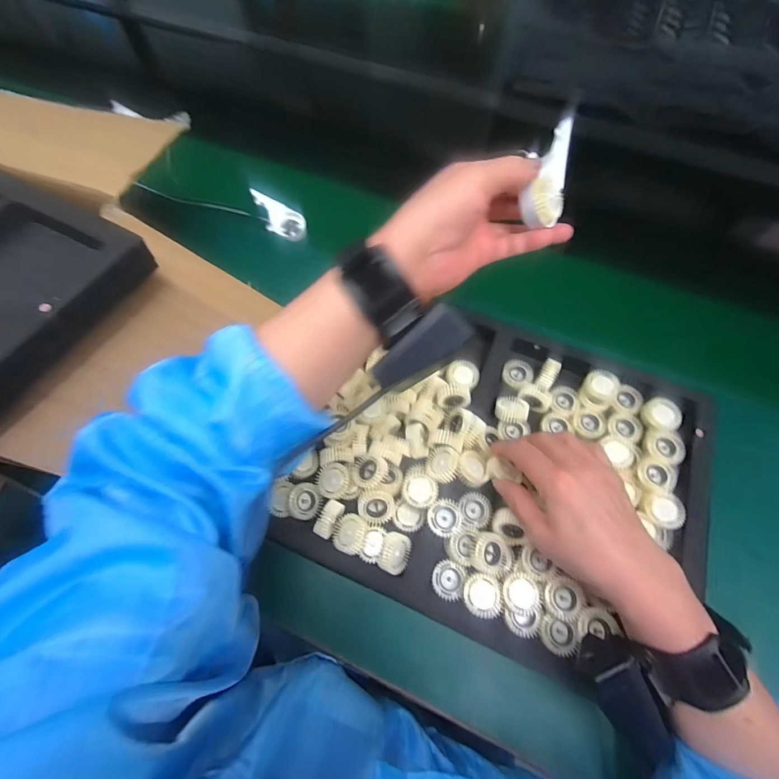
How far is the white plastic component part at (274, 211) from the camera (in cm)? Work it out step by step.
Endpoints: (249, 188), (303, 239)
Actual size ≈ 10.7 cm
Apparent size = √((303 - 249)² + (239 - 188)²) = 74 px
Focal length ≈ 380 px
Distance = focal length × actual size / apparent size = 380 × 10.7 / 74 = 54.9 cm
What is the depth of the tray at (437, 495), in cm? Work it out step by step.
Endpoints: (349, 424), (704, 597)
Actual size ≈ 37.3 cm
Apparent size = √((704 - 349)² + (597 - 424)²) = 395 px
Distance = focal length × actual size / apparent size = 380 × 37.3 / 395 = 35.9 cm
